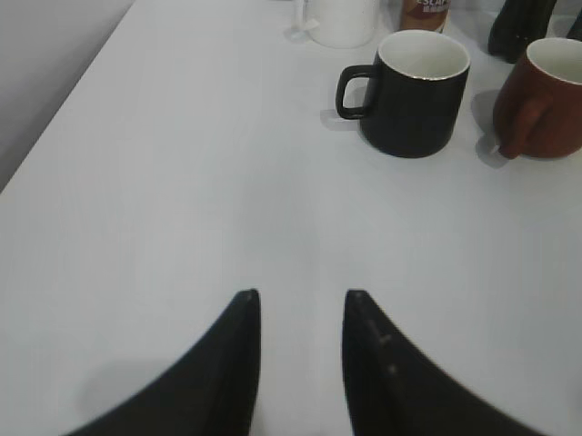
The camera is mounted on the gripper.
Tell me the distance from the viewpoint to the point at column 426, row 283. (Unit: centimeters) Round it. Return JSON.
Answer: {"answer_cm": 33}
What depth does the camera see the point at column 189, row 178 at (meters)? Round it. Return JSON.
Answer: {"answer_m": 0.40}
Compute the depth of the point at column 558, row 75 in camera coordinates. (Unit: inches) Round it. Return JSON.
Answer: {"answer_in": 17}
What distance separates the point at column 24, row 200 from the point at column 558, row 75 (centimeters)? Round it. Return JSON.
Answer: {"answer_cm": 50}
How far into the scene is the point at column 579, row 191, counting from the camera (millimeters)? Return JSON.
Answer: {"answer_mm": 397}
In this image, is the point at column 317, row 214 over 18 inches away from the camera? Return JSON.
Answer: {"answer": false}
